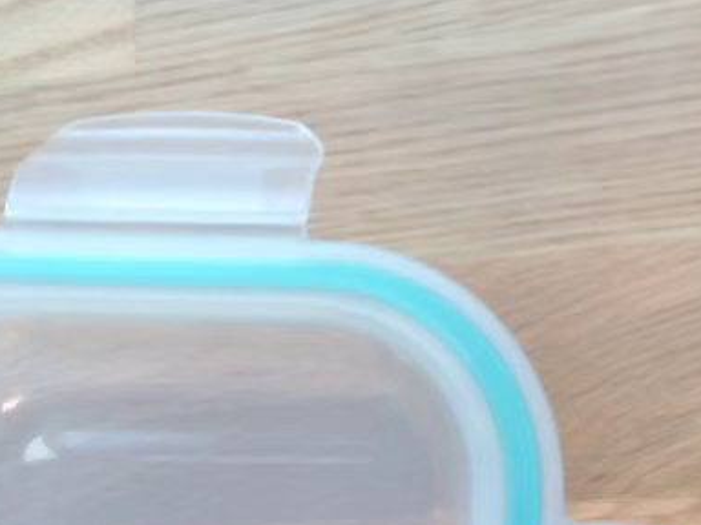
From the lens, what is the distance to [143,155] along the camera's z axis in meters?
0.243

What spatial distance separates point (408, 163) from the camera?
236 mm

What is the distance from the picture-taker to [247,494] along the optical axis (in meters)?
0.224

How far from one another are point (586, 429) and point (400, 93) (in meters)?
0.082

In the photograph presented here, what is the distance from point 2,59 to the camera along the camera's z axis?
253 mm

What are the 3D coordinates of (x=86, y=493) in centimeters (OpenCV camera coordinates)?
(-5.4, 4.7, 22.6)

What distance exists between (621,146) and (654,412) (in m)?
0.057

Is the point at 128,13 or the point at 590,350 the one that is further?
the point at 128,13

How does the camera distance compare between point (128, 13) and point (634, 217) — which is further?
point (128, 13)

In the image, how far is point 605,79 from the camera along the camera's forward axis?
23.5 cm

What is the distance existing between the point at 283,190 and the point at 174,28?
4.6 centimetres

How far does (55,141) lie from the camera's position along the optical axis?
247 millimetres

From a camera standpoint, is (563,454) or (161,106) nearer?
(563,454)

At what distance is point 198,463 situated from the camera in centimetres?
22.6

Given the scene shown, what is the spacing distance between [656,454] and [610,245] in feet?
0.144

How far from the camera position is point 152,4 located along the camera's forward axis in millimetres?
251

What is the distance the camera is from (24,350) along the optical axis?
0.235 metres

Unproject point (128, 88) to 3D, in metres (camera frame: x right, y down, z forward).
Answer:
(-0.050, -0.039, 0.248)

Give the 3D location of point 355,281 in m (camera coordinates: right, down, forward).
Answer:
(0.001, 0.004, 0.232)

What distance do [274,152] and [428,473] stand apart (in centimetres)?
7.7

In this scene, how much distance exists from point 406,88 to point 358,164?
0.066 feet
